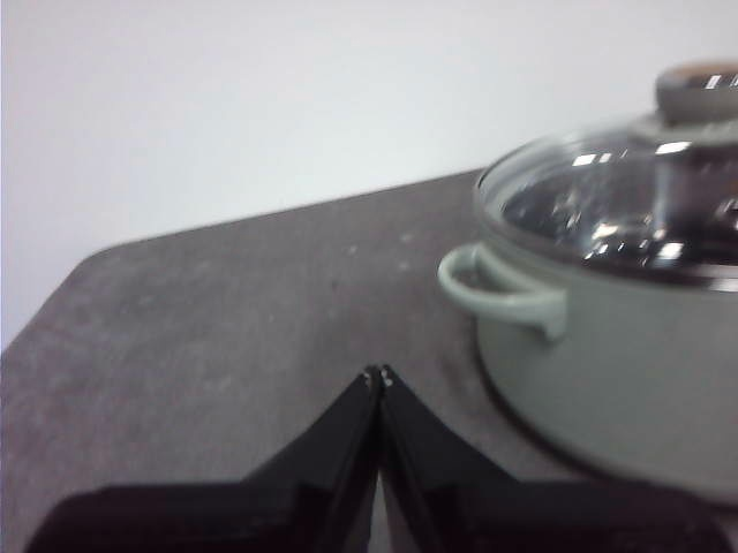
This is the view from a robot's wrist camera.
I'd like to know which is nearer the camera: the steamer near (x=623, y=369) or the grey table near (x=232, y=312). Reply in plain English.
Of the steamer near (x=623, y=369) and the grey table near (x=232, y=312), the one in front from the camera's view is the steamer.
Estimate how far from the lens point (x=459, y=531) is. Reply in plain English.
Seen from the camera, point (x=459, y=531) lies at a depth of 55 millimeters.
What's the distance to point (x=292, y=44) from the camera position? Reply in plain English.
By my estimate, point (x=292, y=44) is 699 millimeters from the camera.
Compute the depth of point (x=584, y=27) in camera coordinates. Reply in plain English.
From where the picture was taken, point (x=584, y=27) is about 739 millimeters away.
